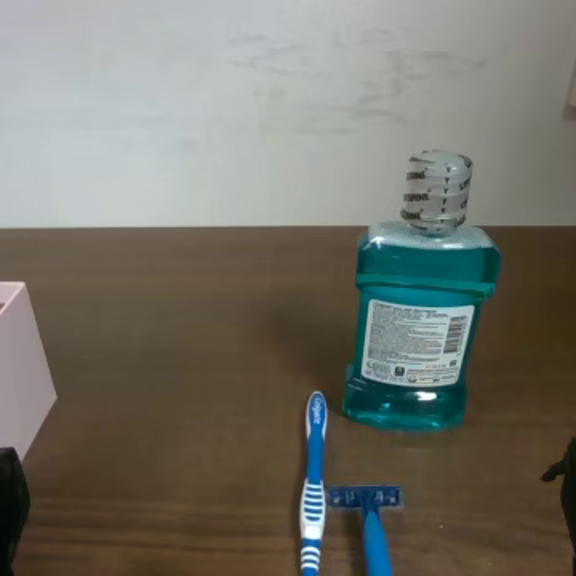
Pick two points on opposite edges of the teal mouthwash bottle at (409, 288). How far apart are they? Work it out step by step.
True span ≈ 6.9 cm
Endpoints: (358, 284), (487, 296)
Span in the image = √((487 − 358)² + (296 − 284)²) = 130 px
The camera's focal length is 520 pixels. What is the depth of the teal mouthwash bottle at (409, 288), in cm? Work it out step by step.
Distance = focal length × true span / span in the image = 520 × 6.9 / 130 = 27.6 cm
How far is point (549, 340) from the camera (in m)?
0.42
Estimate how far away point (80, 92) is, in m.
0.55
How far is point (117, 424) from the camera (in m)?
0.34
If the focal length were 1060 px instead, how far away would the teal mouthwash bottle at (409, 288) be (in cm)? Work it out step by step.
Distance = focal length × true span / span in the image = 1060 × 6.9 / 130 = 56.3 cm
